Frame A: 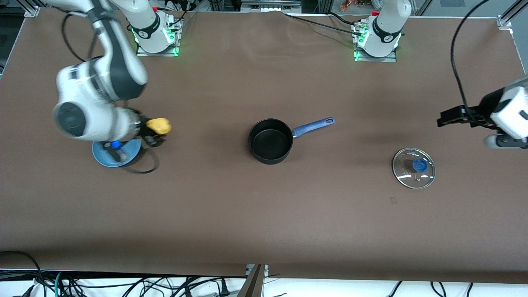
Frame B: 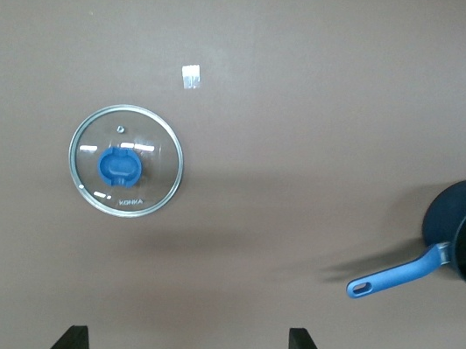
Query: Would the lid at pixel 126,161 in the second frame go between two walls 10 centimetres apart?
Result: no
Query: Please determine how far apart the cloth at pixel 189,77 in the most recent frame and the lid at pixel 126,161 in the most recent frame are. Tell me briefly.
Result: It's about 15.5 centimetres.
